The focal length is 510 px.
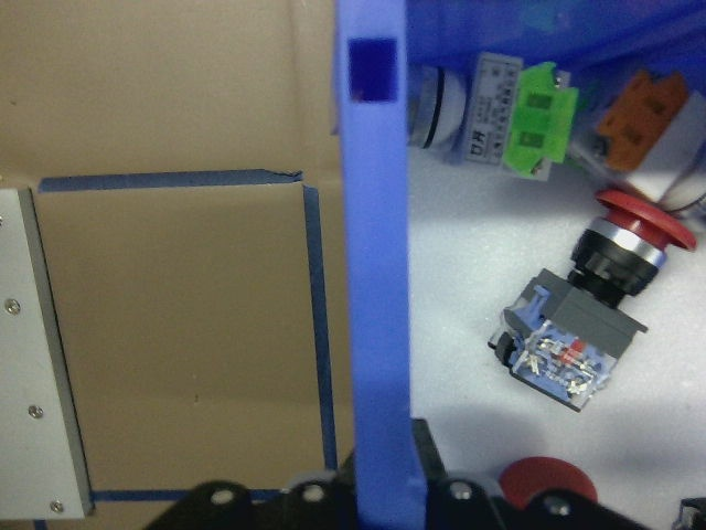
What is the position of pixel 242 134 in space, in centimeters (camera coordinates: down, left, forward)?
(-8.4, 7.5, 33.0)

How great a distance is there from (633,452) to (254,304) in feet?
0.958

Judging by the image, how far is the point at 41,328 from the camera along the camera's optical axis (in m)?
0.362

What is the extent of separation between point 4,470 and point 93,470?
0.225 ft

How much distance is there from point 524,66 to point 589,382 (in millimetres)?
182

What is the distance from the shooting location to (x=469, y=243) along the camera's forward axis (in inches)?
13.33

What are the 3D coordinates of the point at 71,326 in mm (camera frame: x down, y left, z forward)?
(45, 206, 366)

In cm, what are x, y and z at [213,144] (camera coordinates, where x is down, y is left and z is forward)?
(-7.8, 9.4, 33.3)

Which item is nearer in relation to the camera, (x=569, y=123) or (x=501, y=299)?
(x=569, y=123)

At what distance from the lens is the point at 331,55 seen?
317mm

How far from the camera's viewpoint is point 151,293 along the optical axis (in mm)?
357

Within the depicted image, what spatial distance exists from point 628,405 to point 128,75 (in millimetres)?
404

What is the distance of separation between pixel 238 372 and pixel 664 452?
312 mm

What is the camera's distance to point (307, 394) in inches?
14.53

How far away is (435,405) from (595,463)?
0.125m

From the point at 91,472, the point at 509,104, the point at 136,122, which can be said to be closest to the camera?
the point at 509,104

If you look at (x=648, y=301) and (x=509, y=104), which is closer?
(x=509, y=104)

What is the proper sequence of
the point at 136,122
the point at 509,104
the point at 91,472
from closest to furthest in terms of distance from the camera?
the point at 509,104, the point at 136,122, the point at 91,472

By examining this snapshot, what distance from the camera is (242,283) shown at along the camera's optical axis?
1.157ft

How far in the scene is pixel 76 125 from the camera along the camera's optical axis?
0.334m

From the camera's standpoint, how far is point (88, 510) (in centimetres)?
40.0

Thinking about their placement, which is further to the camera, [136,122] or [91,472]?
[91,472]

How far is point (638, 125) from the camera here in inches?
10.19
